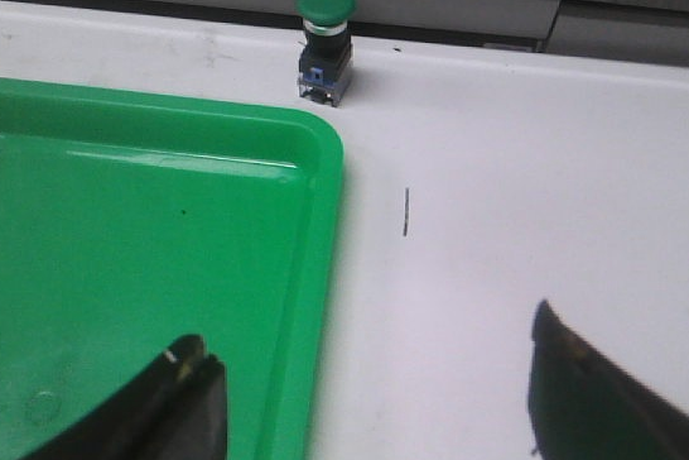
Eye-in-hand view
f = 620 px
**Question:** How far forward, along the gripper's axis, is the green button at <327, 4> from the tips of the jaws?
A: 1.307 meters
B: 0.644 meters
C: 0.317 meters
D: 0.156 meters
**Answer:** C

**Question:** Left or right of the gripper: the green button at <327, 4>?
A: right
B: left
**Answer:** B

**Question:** In the robot's wrist image, does the tool tip move up or down to aim at the green button at <327, 4>?
A: up
B: down
**Answer:** A

